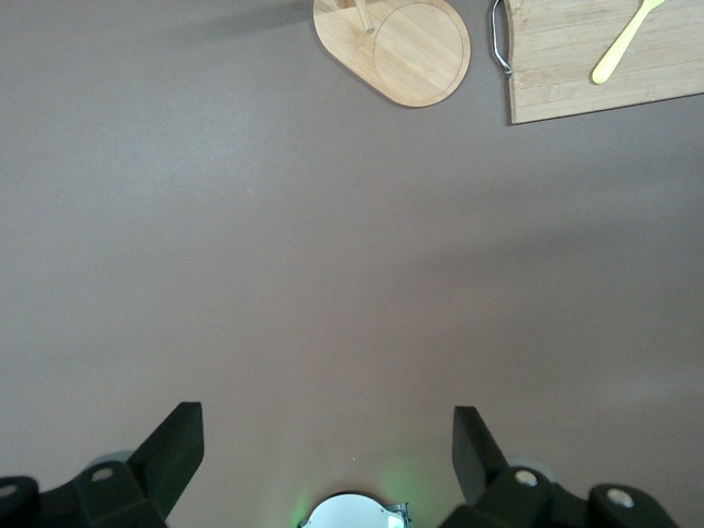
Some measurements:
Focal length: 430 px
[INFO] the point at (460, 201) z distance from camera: 0.615 m
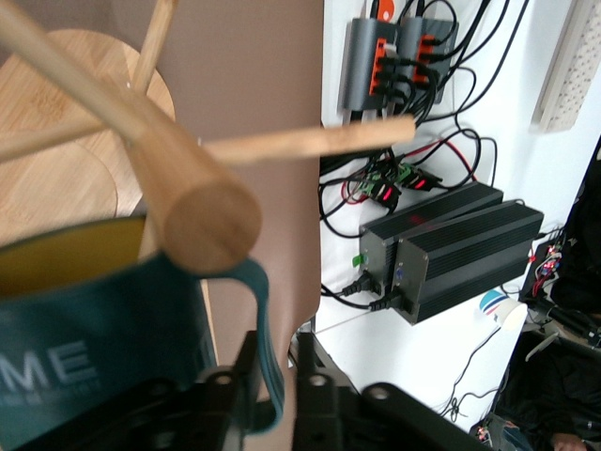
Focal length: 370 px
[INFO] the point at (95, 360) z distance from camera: 0.102 m
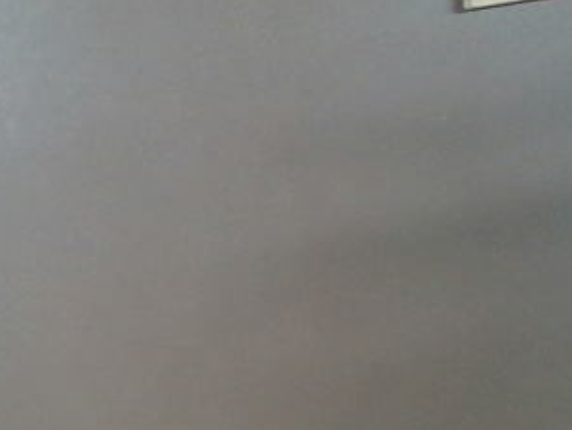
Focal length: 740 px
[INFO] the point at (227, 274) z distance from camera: 0.633 m
